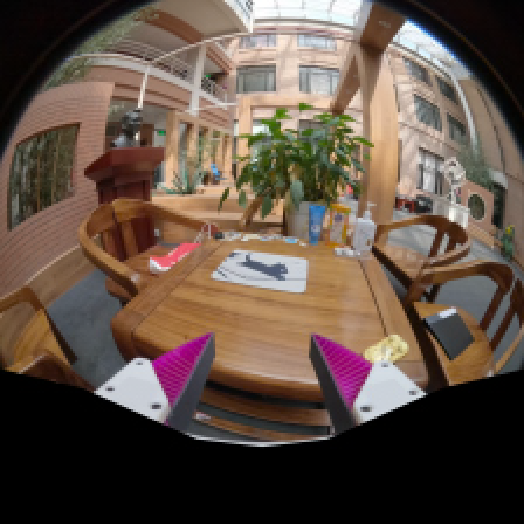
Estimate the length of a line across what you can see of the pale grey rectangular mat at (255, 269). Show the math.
Physical size ≈ 26.2 cm
Opposite edges: (220, 264), (305, 276)
Size in the image = √((305 − 220)² + (276 − 264)²) = 86 px
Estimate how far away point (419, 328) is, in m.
0.601
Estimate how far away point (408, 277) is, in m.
0.899
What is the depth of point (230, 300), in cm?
47.2
